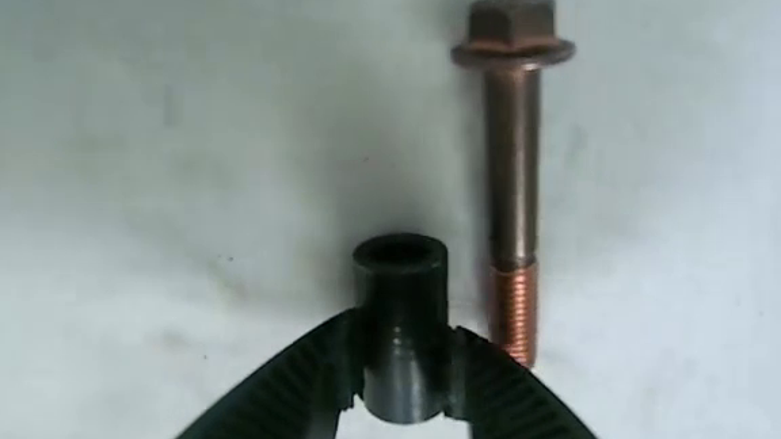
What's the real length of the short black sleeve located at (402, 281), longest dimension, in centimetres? I'd say 4.3 cm.
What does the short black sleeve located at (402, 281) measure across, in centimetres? Roughly 1.8 cm.
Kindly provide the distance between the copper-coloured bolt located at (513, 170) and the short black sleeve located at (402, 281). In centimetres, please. It comes to 3.5 cm.
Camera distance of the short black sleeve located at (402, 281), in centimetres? Close to 12.4 cm.
